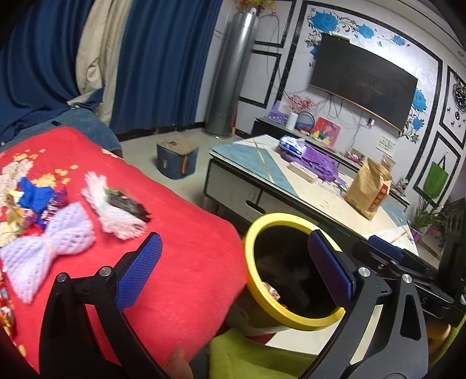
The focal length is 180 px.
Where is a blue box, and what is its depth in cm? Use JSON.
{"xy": [176, 158], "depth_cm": 122.2}
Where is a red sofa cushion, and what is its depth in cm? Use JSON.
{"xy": [186, 262], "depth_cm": 19.1}
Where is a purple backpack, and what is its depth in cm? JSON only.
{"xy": [317, 160], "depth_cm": 97.9}
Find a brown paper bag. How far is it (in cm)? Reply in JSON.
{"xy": [368, 189], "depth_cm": 63.7}
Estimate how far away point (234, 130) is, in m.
2.56
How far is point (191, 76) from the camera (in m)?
1.77
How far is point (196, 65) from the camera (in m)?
1.72
